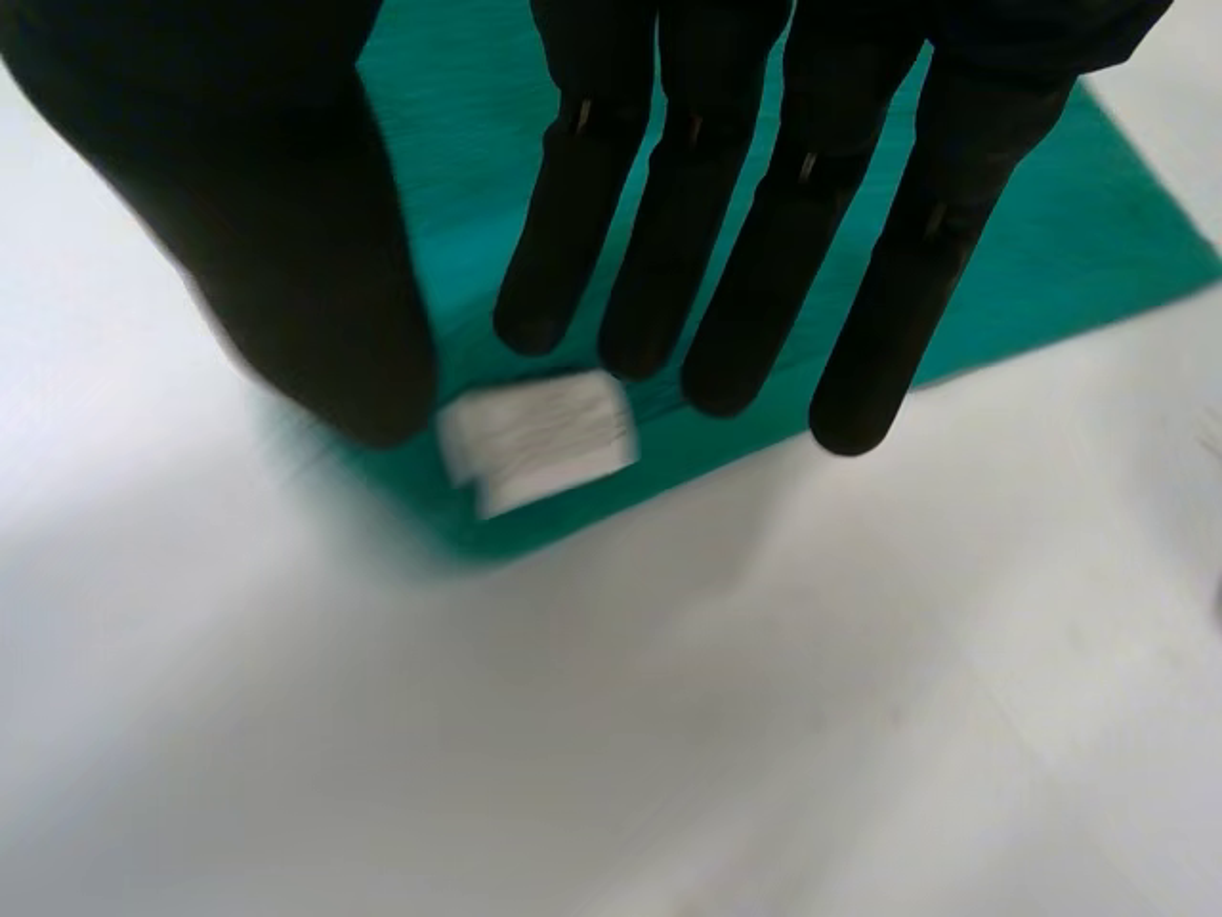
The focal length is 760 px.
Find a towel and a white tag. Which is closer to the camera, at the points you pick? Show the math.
Towel: pixel (1070, 230), depth ≈ 29.9 cm
White tag: pixel (539, 434), depth ≈ 18.8 cm
Comparison: 18.8 < 29.9
Closer: white tag
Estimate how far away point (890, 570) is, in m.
0.214
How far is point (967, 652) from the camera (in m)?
0.212
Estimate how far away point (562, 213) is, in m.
0.136
